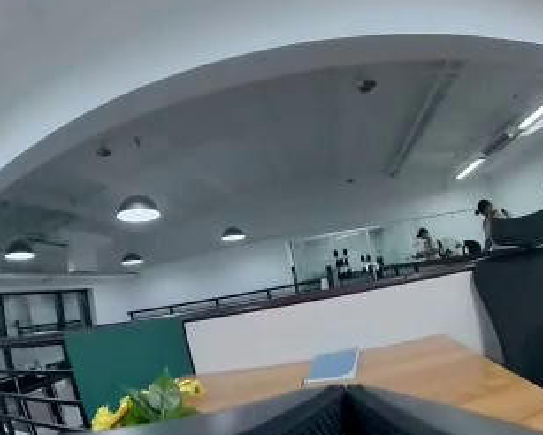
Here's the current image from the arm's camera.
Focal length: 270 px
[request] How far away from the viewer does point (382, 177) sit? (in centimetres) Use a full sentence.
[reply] The z-distance from the camera to point (382, 177) is 534 cm.
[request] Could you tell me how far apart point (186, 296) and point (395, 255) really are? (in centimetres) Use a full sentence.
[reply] The distance from point (186, 296) to point (395, 255) is 455 cm.
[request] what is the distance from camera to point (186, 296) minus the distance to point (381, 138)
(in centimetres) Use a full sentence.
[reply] Taking point (381, 138) as the reference, point (186, 296) is farther away by 112 cm.
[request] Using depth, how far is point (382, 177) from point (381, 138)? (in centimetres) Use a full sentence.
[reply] The Euclidean distance from point (382, 177) to point (381, 138) measures 100 cm.
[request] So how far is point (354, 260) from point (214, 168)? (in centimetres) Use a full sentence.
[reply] A string stretched from point (354, 260) to point (214, 168) would measure 329 cm.
